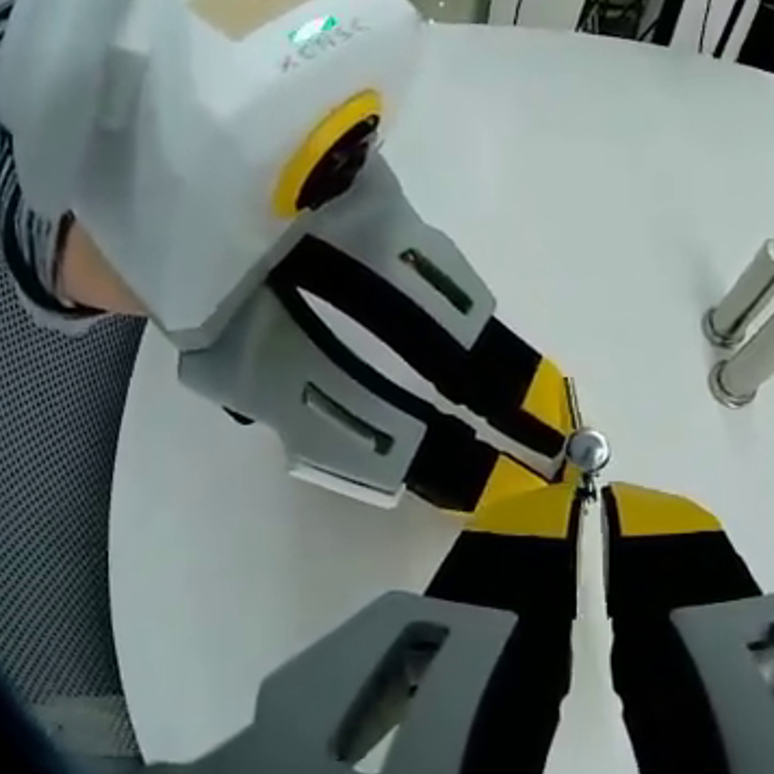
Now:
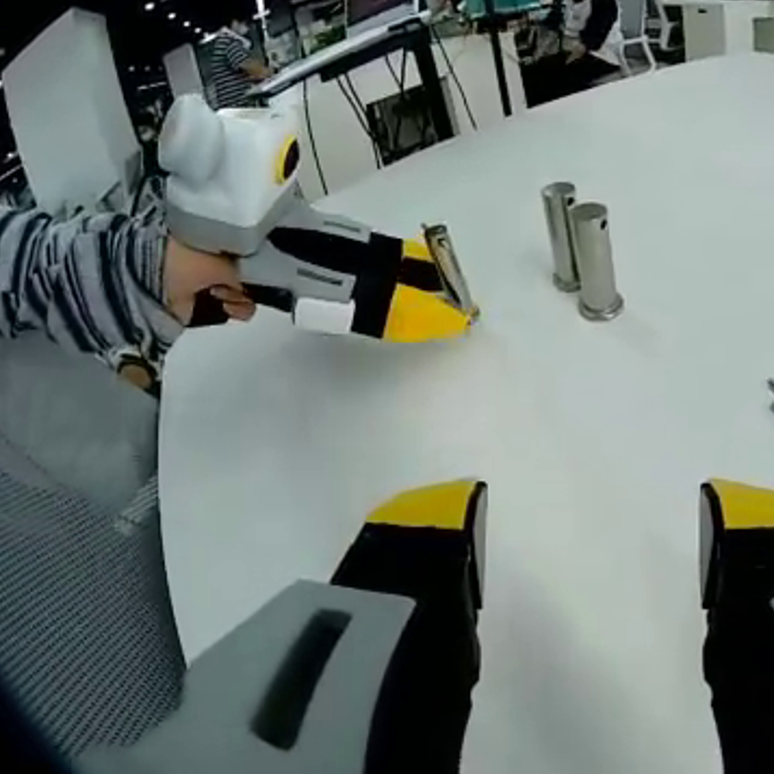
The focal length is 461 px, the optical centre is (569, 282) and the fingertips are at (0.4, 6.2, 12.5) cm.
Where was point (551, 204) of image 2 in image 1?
[766, 264]
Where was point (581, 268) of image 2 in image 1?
[744, 341]
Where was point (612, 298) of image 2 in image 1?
[748, 391]
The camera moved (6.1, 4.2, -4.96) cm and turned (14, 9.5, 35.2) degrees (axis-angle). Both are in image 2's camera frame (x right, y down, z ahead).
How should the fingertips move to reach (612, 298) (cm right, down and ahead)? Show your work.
Match in image 1: (748, 391)
Lens distortion: too large to triangulate
Depth: about 26.0 cm
Right of the camera = (x - centre x) * depth / focal length = (612 - 569) * 26.0 / 461 = 2.4 cm
Down from the camera = (y - centre y) * depth / focal length = (298 - 282) * 26.0 / 461 = 0.9 cm
Offset = (right, down, depth) - fingertips = (2.4, 0.9, 26.0) - (0.4, 6.2, 12.5) = (2.0, -5.3, 13.5) cm
If I closed now, would that point be between the fingertips? no
